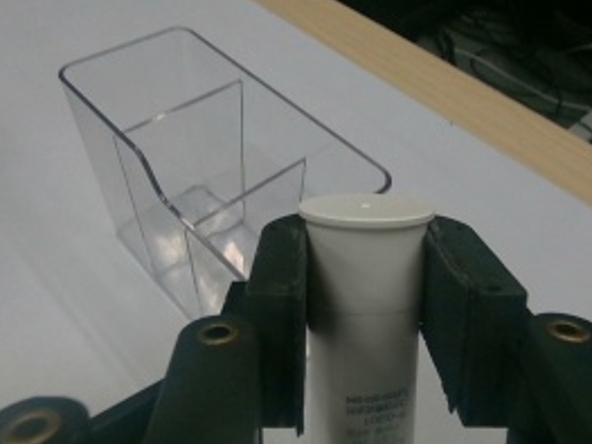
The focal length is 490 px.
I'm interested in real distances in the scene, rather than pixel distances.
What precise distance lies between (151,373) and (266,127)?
4.73 inches

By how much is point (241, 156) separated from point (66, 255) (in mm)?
109

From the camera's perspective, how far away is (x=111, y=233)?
0.271 m

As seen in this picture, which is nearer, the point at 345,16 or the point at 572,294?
the point at 572,294

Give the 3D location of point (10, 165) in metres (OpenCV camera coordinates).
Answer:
(-0.170, -0.033, 0.298)

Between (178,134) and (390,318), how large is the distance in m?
0.144

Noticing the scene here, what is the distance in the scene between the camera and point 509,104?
1.321 ft

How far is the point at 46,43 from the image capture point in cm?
38.3

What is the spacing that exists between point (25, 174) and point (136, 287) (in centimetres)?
10.9

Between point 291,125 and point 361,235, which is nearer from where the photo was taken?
point 361,235

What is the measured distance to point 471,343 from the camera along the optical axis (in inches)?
2.88

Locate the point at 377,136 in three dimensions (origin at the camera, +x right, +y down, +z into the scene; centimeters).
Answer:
(5.6, -5.9, 33.6)

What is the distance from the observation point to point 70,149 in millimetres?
311

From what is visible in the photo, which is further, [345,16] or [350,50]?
[345,16]

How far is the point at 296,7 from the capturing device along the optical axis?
0.485m

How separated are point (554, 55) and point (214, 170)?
1.740 metres

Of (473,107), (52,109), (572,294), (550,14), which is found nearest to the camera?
(572,294)

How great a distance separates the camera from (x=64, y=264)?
0.839 ft

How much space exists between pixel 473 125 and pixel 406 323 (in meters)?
0.327

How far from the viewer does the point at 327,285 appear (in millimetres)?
92

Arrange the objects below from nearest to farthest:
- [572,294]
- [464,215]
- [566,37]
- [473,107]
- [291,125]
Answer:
[291,125]
[572,294]
[464,215]
[473,107]
[566,37]

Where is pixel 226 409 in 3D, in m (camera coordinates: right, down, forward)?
(-0.008, 0.021, 0.055)

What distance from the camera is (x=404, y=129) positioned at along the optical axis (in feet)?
1.124
